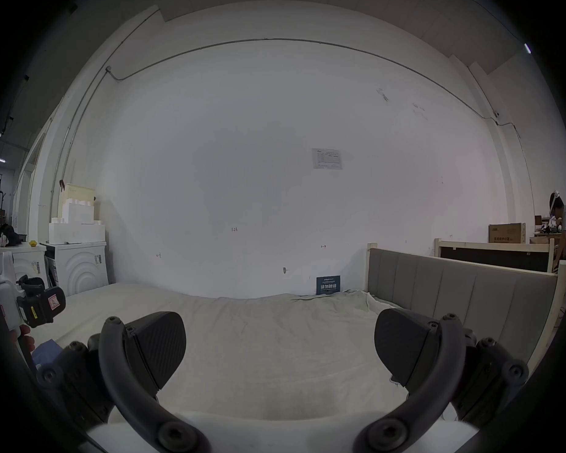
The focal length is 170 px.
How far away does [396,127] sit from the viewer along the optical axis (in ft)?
4.024

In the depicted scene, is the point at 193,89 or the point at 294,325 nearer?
the point at 294,325

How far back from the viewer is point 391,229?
3.943 ft

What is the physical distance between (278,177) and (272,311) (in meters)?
0.863

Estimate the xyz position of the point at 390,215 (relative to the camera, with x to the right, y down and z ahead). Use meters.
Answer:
(0.854, -0.091, 1.205)

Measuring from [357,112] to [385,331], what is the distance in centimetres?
166.6

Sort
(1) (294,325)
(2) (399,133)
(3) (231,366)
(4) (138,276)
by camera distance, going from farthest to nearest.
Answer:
(2) (399,133) → (4) (138,276) → (1) (294,325) → (3) (231,366)

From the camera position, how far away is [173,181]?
3.753ft

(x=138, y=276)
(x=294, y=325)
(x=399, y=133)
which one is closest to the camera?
(x=294, y=325)

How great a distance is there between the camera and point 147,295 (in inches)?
35.05

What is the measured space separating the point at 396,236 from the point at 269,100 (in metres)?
1.526

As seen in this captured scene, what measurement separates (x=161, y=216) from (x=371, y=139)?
5.939ft

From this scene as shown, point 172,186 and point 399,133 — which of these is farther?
point 399,133

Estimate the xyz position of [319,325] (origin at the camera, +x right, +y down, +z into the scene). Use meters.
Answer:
(0.166, 0.446, 0.692)

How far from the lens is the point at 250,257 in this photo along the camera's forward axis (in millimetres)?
1154

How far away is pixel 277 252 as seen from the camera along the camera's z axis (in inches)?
45.88

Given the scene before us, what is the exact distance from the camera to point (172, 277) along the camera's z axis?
111.7 centimetres

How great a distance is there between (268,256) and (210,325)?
60.2 centimetres

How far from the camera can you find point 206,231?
1147 mm

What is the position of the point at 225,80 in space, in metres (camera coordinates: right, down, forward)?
(-0.539, -1.368, 1.189)

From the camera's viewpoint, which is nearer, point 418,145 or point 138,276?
point 138,276

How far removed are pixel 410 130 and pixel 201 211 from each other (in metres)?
2.023

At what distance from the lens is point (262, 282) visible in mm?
1149
